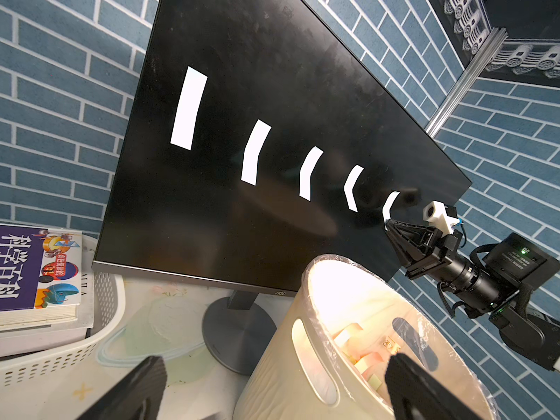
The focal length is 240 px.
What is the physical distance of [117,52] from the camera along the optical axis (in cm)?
43.9

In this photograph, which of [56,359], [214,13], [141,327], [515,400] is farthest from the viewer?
[515,400]

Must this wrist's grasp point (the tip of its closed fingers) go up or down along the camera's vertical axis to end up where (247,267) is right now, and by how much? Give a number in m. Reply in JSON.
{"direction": "down", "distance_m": 0.038}

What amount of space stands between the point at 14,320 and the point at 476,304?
2.142 feet

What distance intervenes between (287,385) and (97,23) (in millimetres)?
602

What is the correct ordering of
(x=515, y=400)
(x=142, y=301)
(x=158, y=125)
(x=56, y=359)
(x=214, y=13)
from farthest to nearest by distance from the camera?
(x=515, y=400) > (x=142, y=301) > (x=56, y=359) > (x=158, y=125) > (x=214, y=13)

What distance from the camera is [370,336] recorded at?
1.419ft

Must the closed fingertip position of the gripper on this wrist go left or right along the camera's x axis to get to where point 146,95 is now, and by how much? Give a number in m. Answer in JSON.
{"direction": "left", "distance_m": 0.130}

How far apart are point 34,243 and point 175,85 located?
35.3 cm

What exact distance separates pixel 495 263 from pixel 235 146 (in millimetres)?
413

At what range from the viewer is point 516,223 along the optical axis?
0.639 metres

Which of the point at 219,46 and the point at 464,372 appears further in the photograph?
the point at 464,372

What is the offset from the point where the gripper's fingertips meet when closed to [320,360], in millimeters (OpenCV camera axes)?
(44, 92, 147)

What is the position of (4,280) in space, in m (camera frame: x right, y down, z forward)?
(-0.369, 0.088, 0.302)

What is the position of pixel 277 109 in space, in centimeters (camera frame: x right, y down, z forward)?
(-0.3, -11.2, 29.0)

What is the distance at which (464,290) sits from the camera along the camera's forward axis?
0.368 m

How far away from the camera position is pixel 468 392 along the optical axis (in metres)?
0.306

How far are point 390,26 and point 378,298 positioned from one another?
1.999 ft

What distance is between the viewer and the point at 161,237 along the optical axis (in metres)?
0.317

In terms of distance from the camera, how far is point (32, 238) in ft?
1.217

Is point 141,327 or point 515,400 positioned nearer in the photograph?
point 141,327

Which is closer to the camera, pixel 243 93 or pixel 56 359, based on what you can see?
pixel 243 93

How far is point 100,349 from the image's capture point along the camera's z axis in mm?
386

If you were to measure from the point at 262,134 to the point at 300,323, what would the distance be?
223 millimetres

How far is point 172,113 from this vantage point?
0.829 ft

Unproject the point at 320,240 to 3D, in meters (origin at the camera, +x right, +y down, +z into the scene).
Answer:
(0.073, 0.056, 0.433)

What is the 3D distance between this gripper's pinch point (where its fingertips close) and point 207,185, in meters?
0.247
